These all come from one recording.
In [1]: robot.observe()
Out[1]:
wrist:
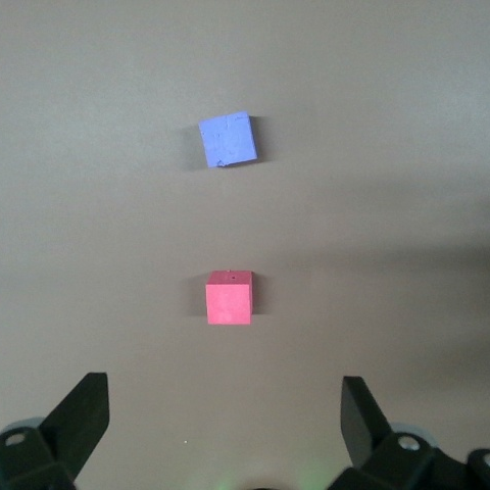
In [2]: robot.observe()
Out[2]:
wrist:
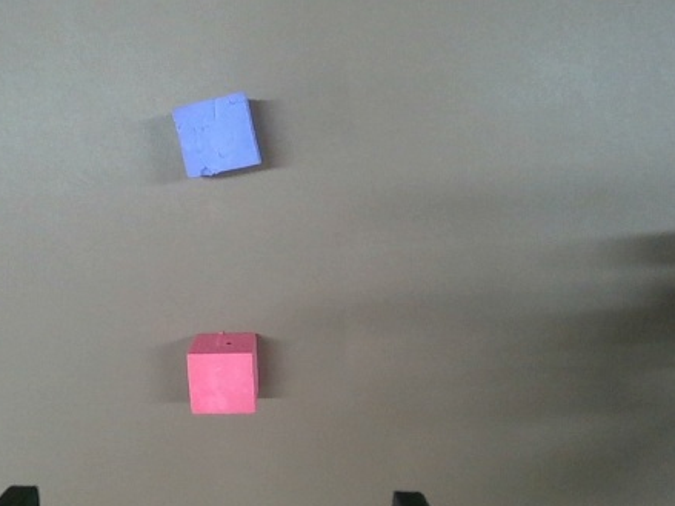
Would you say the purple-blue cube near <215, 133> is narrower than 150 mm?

Yep

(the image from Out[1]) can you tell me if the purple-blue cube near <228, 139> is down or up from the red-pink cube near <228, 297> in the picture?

up

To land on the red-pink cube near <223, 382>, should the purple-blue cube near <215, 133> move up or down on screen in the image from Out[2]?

down

